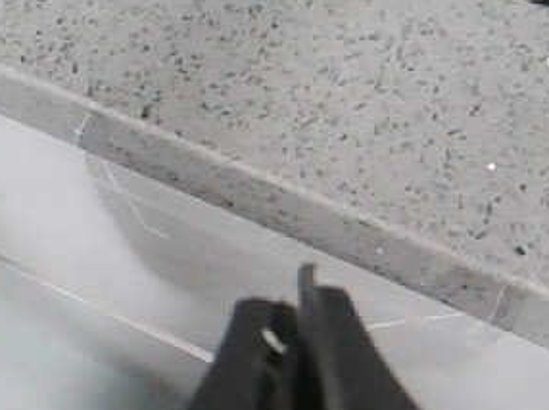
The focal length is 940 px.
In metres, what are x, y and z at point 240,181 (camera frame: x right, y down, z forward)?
(-0.010, -0.007, 0.269)

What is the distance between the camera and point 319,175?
26.4 centimetres

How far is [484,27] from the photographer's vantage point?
0.917 feet

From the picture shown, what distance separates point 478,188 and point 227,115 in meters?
0.074

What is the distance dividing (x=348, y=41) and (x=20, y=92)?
10.1 centimetres

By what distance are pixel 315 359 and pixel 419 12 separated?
8.04 inches

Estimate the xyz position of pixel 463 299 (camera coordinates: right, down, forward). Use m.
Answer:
(0.051, 0.025, 0.260)

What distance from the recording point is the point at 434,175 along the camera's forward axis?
262 mm

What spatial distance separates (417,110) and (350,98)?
0.020 meters

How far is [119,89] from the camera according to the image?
27.9 cm

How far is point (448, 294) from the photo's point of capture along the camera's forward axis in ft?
0.856

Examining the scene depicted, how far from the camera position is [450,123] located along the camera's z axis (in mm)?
267

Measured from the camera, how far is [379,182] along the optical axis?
0.262 metres

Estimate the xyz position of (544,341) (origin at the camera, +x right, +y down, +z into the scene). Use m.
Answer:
(0.072, 0.036, 0.257)

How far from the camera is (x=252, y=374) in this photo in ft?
0.309

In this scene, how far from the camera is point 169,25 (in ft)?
0.940
